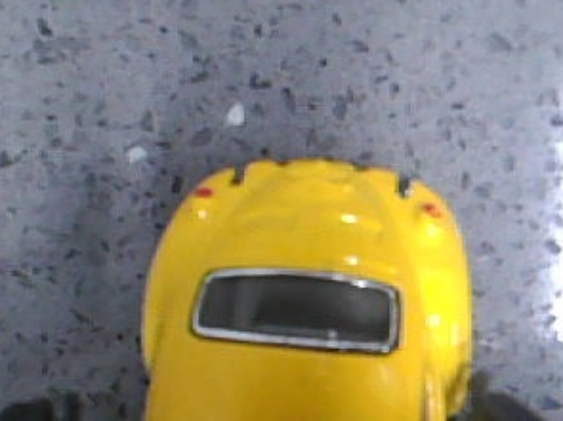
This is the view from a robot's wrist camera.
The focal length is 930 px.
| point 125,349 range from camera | 157 mm |
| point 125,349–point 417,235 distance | 58 mm |
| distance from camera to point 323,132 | 152 mm |
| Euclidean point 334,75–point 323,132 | 9 mm |
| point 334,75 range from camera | 152 mm |
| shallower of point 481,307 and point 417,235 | point 417,235 |
